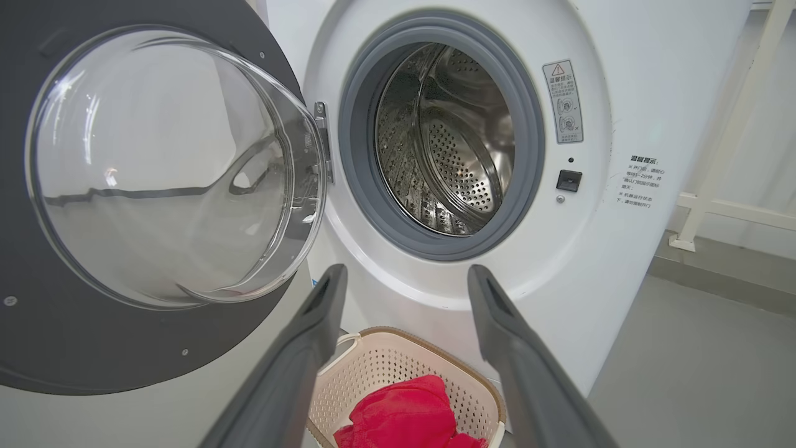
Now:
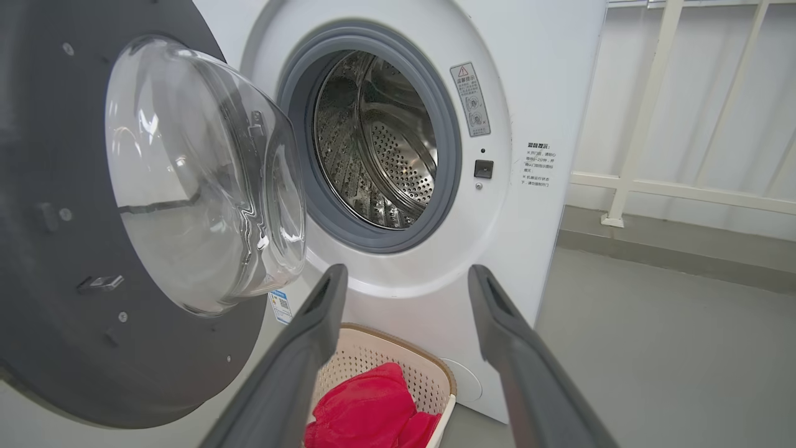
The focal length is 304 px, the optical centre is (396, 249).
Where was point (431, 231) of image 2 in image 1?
[497, 242]
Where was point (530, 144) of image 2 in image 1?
[633, 157]
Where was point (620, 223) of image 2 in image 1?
[692, 246]
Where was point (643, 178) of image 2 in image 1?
[722, 199]
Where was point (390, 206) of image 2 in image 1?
[441, 209]
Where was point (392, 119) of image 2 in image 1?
[453, 118]
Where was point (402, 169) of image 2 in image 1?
[457, 171]
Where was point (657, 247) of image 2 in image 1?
[732, 278]
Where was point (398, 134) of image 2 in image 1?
[457, 133]
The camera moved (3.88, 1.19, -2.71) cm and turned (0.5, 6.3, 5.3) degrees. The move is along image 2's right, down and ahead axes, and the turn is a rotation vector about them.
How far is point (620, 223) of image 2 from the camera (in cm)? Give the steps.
In image 1: (692, 246)
Lens distortion: too large to triangulate
Depth ≈ 113.8 cm
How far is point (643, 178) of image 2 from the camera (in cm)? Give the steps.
In image 1: (722, 199)
Lens distortion: too large to triangulate
Depth ≈ 113.8 cm
